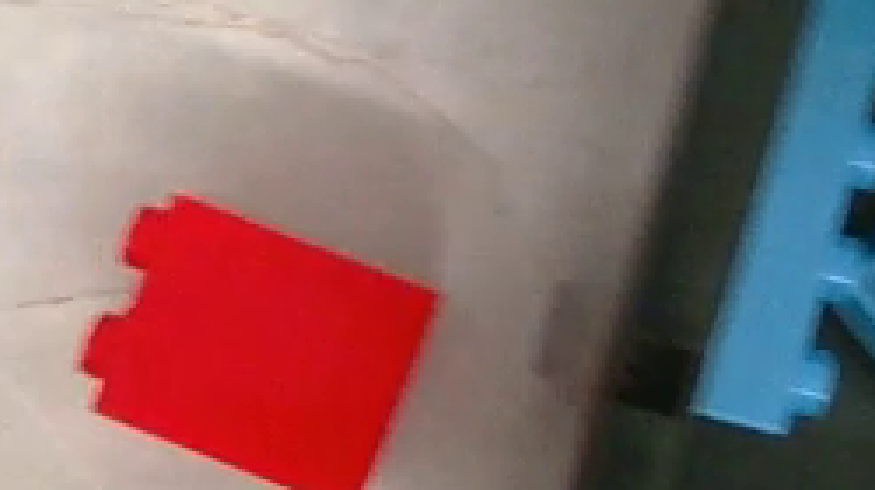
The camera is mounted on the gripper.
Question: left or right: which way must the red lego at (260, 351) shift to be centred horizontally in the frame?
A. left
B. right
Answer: B. right

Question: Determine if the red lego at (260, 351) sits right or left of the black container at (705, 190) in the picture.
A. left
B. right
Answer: A. left

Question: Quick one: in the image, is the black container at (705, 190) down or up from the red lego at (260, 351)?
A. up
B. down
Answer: A. up

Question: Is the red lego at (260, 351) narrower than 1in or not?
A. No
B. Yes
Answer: A. No

